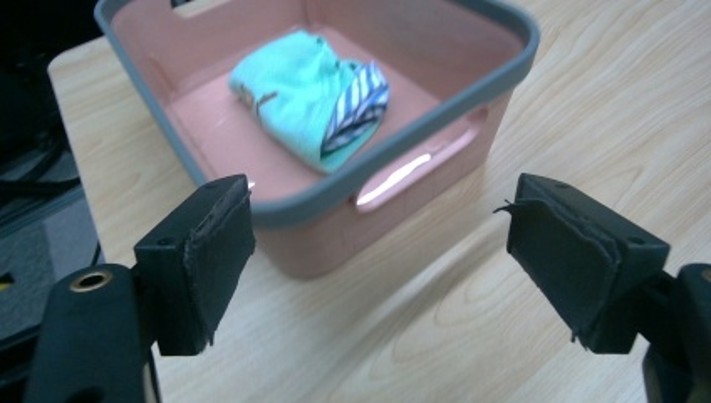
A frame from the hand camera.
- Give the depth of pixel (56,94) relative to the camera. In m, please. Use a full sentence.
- In this image, the depth of pixel (56,94) is roughly 0.359 metres.
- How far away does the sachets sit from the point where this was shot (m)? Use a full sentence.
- I can't spot any sachets.
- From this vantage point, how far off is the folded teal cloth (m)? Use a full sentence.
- From the viewpoint of this photo, the folded teal cloth is 0.266 metres away.
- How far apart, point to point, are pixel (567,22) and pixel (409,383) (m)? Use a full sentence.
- The distance from pixel (567,22) to pixel (409,383) is 0.351 metres.
